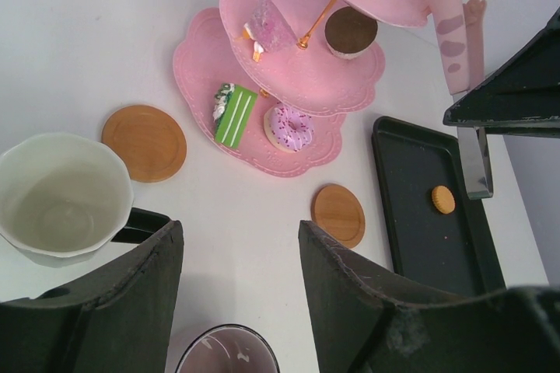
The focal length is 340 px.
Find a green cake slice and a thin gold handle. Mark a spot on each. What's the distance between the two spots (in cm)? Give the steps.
Green cake slice: at (232, 122), depth ≈ 38.5 cm
Thin gold handle: at (303, 43), depth ≈ 36.8 cm
Difference across the image ≈ 11.6 cm
Depth difference = 38.5 − 36.8 = 1.7 cm
Straight-line distance = √(difference across the image² + depth difference²) = √(11.6² + 1.7²) = 11.7 cm
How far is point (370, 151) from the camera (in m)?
0.53
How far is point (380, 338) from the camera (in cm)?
6.2
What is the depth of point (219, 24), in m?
0.45
